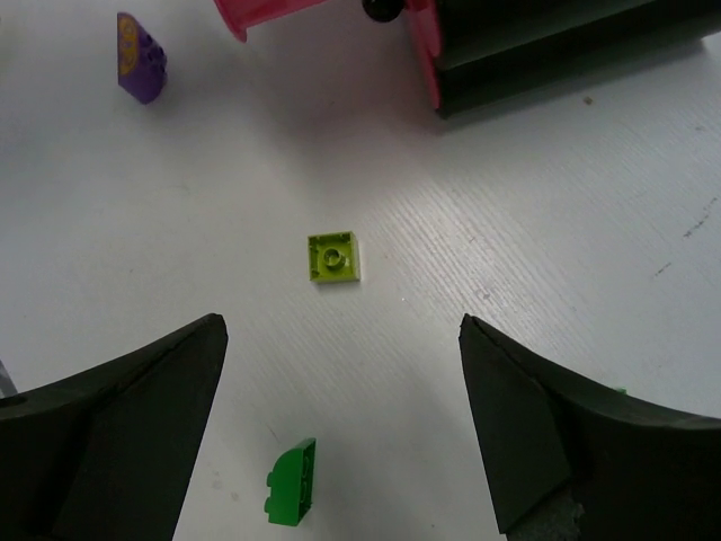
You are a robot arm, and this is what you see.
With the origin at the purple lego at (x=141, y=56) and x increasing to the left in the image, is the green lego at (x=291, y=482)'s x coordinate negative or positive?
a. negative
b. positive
a
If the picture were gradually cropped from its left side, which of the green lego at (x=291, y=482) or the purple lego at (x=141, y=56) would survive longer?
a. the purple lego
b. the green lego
b
